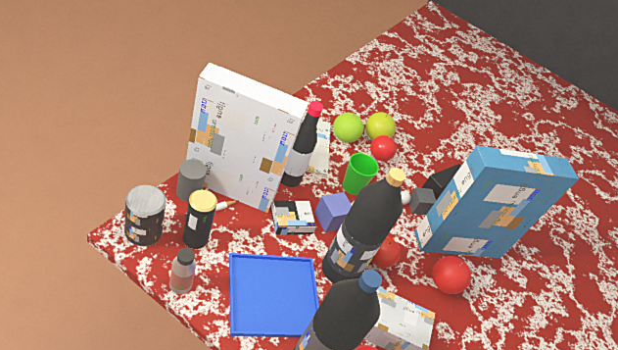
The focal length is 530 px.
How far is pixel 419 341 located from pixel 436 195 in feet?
1.496

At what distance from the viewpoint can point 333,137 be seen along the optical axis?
1425 mm

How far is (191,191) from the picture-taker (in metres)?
1.121

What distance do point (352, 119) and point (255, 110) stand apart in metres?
0.436

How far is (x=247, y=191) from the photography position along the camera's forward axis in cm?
115.7

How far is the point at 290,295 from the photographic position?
1.056 metres

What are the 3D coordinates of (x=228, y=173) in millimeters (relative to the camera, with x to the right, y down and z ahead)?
(-173, -4, 1133)

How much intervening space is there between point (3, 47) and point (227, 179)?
66.58 inches

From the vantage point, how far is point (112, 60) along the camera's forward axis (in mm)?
2407

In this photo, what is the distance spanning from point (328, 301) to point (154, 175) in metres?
1.395

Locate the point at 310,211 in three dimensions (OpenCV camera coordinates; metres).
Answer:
(0.004, 0.082, 1.188)

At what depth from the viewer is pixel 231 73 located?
3.329 feet

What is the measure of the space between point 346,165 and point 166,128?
111.0 centimetres

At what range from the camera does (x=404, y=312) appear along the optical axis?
40.88 inches

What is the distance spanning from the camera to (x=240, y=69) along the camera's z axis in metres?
2.627

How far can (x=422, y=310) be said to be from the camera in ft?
3.456

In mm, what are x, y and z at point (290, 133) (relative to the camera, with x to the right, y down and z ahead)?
(-36, -79, 1015)
